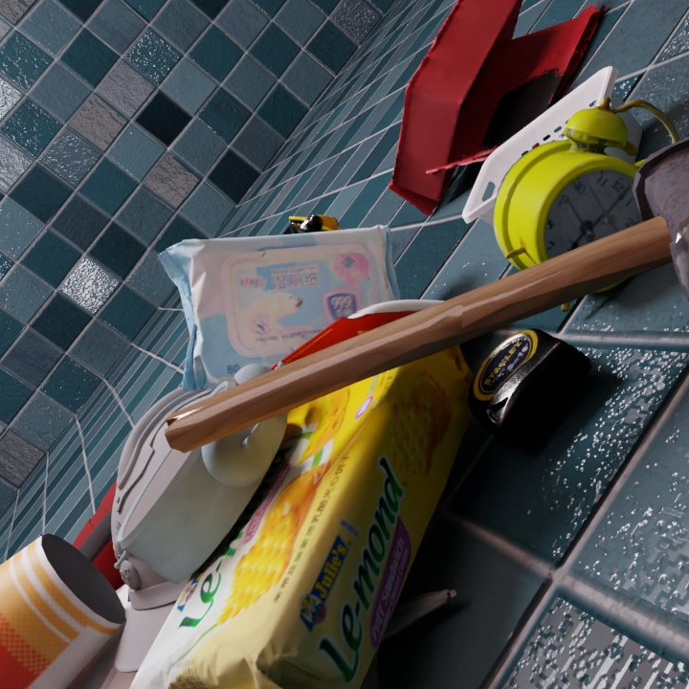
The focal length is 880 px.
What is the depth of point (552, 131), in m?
0.59
